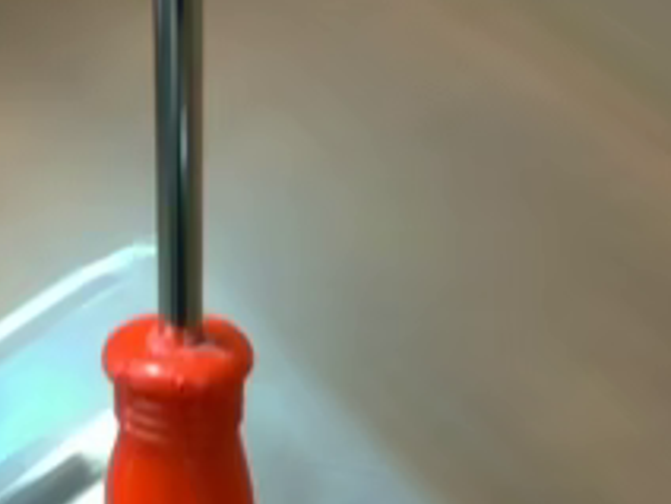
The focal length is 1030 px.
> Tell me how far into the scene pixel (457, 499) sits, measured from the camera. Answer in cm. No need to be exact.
48 cm
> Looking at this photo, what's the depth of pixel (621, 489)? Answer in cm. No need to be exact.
48 cm
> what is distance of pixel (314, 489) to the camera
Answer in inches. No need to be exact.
19 in
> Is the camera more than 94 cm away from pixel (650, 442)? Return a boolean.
false
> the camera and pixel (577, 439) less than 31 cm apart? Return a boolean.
false
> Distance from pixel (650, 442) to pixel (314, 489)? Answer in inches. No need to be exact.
6 in
